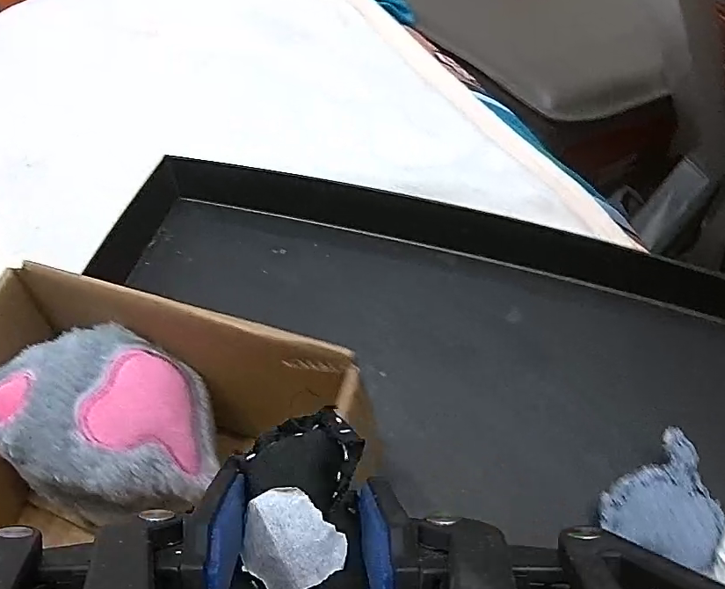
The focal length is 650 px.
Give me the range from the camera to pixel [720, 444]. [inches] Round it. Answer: I'd estimate 11 inches.
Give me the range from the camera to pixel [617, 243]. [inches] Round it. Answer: I'd estimate 13 inches.
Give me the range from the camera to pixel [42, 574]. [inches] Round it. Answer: I'd estimate 3 inches.
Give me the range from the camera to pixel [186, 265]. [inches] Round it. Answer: I'd estimate 14 inches.
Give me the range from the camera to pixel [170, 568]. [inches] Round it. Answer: I'd estimate 4 inches.
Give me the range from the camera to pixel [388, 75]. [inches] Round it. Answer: I'd estimate 18 inches.
